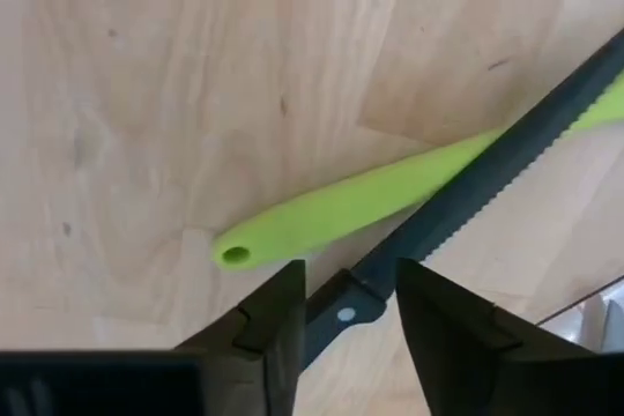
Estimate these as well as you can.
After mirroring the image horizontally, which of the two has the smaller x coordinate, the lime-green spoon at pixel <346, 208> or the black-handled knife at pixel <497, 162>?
the black-handled knife
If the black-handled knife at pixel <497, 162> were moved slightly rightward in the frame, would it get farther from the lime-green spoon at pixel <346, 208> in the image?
yes
